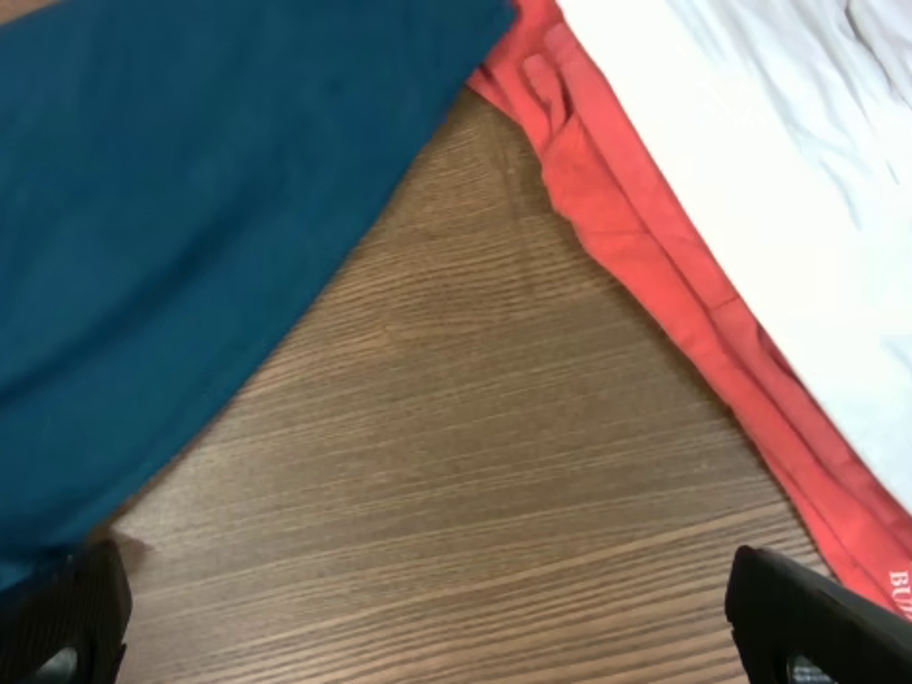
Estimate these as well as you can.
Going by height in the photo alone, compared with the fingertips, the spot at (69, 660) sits lower.
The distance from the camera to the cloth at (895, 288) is 26.6 centimeters.
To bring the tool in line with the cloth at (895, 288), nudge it right.
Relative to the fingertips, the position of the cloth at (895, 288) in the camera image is higher.
